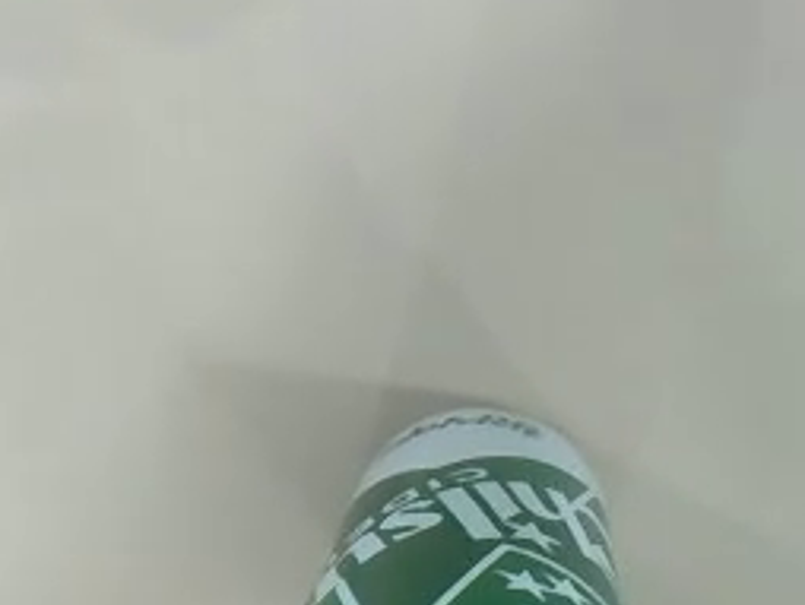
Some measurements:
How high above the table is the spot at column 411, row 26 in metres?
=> 0.000 m.
